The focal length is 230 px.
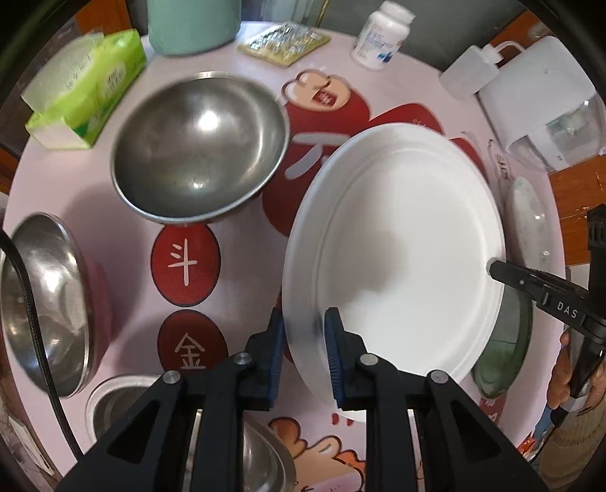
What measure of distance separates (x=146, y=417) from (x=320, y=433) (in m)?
0.163

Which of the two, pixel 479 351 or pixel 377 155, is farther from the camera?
pixel 479 351

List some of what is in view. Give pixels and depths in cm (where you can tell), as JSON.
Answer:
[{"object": "white appliance", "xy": [545, 98]}, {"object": "steel bowl", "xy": [197, 148], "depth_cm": 13.6}, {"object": "green tissue pack", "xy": [87, 87]}, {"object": "foil blister pack", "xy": [284, 41]}, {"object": "squeeze bottle", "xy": [470, 72]}, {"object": "teal container", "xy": [193, 27]}]

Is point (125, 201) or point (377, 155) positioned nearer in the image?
point (125, 201)

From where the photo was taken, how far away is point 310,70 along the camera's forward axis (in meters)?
0.198

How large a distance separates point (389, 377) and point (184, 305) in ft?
0.462

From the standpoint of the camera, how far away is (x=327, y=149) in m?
0.188

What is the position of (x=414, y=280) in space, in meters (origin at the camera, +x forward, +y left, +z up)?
(0.157, -0.083, -0.017)

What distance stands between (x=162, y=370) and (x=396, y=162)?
23.2cm

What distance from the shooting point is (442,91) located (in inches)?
9.90

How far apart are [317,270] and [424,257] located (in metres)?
0.089

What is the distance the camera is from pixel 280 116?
0.122 m

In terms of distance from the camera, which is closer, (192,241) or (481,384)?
(192,241)

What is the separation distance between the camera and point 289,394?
0.158 meters

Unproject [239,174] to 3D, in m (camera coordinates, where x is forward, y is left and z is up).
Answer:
(0.130, 0.037, 0.049)

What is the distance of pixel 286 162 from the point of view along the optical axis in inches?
7.02

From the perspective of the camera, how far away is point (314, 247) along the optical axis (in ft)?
0.412

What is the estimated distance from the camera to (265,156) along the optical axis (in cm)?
12.6
